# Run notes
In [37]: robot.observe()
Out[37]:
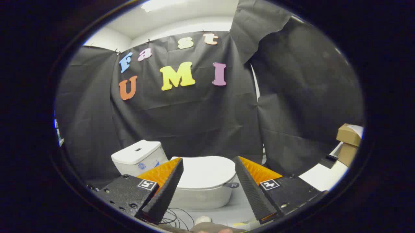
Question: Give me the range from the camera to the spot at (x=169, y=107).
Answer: About 114.2 centimetres.

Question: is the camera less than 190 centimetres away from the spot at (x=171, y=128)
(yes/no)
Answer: yes

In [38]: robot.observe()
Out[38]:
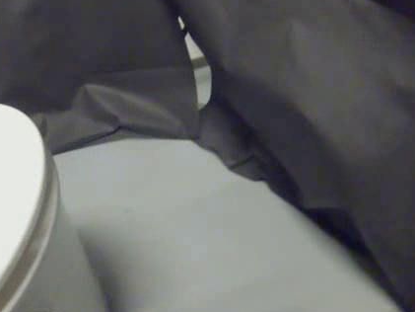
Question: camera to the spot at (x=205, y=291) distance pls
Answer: It's roughly 53.8 centimetres from the lens.

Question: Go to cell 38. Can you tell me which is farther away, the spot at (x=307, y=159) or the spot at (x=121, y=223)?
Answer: The spot at (x=121, y=223) lies farther out.

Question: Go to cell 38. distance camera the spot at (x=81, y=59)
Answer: The camera is 80.0 centimetres from the spot at (x=81, y=59).

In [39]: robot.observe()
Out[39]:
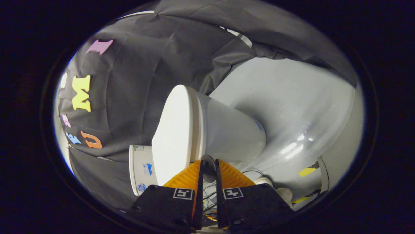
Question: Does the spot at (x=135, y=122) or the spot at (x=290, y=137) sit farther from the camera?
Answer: The spot at (x=135, y=122) is further away.

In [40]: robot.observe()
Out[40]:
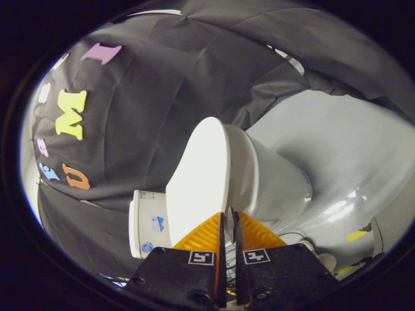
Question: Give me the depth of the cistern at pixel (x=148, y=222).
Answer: Close to 47.6 centimetres.

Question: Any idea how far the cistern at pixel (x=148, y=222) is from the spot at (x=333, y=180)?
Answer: Best guess: 75.6 centimetres.

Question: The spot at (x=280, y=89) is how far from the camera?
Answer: Looks like 68.9 centimetres.

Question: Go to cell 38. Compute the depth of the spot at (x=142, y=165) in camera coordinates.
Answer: Approximately 83.2 centimetres.

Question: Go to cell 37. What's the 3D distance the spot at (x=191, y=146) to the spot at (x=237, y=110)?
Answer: Straight line: 72.1 centimetres.

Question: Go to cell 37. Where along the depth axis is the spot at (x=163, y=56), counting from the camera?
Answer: 103.1 centimetres from the camera.

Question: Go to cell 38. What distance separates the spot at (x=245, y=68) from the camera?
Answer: 55.1 centimetres, roughly.

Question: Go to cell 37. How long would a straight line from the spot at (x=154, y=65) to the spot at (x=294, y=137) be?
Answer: The distance is about 171.1 centimetres.

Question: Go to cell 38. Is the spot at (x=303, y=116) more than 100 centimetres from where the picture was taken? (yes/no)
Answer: no

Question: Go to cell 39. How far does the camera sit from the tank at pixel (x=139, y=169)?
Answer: Approximately 39.4 centimetres.

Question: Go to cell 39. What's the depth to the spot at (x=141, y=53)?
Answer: It's roughly 53.0 centimetres from the lens.

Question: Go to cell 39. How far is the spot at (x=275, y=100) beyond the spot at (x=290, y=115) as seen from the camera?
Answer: It's 8.3 centimetres deeper.

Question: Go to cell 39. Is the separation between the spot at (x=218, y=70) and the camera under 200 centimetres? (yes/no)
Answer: yes

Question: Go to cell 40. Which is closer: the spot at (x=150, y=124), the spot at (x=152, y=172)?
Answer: The spot at (x=150, y=124), by the look of it.

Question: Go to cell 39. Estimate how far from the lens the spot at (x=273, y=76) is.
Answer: 47.5 centimetres.

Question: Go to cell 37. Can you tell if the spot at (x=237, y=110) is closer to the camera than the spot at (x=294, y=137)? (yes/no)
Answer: no

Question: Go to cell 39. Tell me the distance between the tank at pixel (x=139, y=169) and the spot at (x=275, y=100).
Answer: Best guess: 82.8 centimetres.

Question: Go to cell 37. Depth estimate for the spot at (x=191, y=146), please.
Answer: Roughly 122.6 centimetres from the viewpoint.

